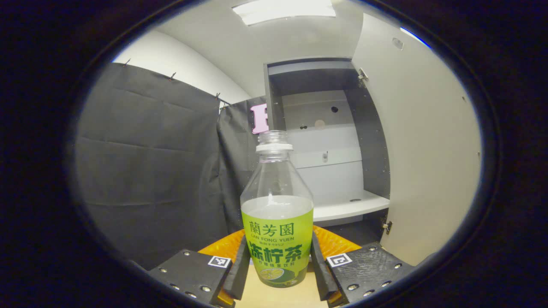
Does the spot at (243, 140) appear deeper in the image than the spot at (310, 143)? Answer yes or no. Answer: Yes
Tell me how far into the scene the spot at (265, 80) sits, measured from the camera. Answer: 17.7 inches
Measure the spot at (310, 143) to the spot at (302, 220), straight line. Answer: 24.0 inches
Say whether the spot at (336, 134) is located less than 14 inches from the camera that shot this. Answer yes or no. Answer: No
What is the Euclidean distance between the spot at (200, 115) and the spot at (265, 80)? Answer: 35.4 inches
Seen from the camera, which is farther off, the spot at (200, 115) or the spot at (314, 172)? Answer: The spot at (200, 115)
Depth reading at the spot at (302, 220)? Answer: 3.5 inches
